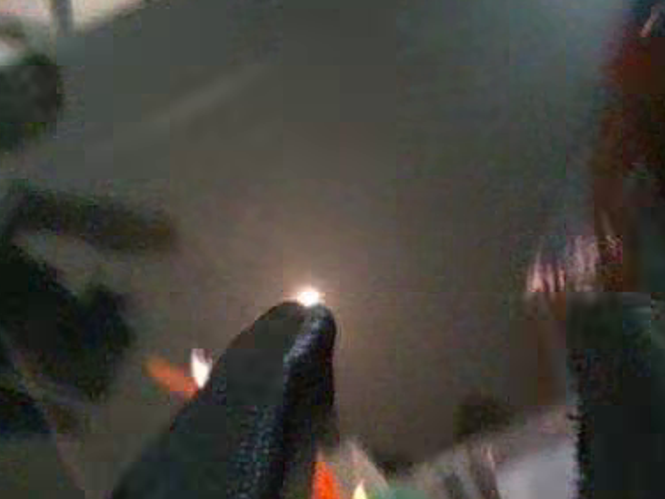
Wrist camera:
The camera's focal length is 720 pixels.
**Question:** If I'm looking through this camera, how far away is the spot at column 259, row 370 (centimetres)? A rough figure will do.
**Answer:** 8cm.

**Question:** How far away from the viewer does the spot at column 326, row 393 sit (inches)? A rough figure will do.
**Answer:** 4in.

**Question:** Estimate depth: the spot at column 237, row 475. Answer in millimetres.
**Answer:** 65mm.

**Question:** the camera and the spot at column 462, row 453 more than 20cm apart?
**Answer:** No.

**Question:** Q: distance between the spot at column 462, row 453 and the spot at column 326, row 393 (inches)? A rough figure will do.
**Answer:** 2in.

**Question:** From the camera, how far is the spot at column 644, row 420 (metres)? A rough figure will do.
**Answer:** 0.07m.

